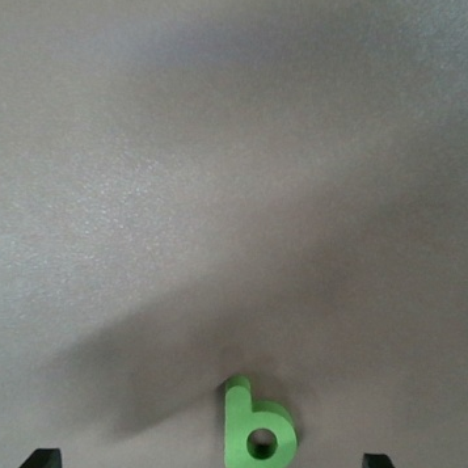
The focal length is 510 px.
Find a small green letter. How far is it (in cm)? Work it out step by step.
Position in the image: (247, 414)
Edges: (226, 424), (292, 424)
Size in pixels = 292 - 226 = 66 px
Actual size ≈ 2.3 cm
Distance = focal length × actual size / size in pixels = 510 × 2.3 / 66 = 17.8 cm
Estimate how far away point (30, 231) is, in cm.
16.1
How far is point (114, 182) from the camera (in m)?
0.157
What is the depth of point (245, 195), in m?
0.158
